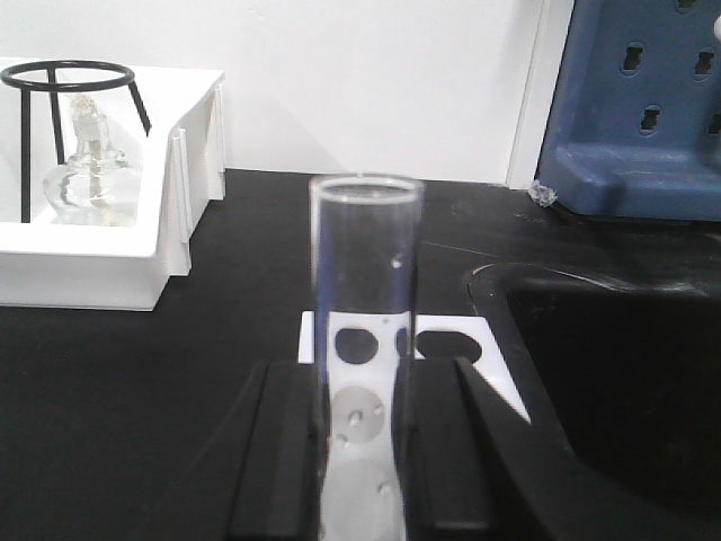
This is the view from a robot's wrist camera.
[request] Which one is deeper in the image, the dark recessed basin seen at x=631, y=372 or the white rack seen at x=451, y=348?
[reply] the dark recessed basin
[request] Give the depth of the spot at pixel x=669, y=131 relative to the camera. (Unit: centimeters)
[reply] 55.7 cm
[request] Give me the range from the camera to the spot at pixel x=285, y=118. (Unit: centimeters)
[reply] 57.5 cm
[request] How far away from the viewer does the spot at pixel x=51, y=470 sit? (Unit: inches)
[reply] 9.9 in
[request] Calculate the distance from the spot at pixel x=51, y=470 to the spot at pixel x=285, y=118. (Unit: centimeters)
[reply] 40.5 cm
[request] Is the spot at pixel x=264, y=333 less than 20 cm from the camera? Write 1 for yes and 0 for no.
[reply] 0
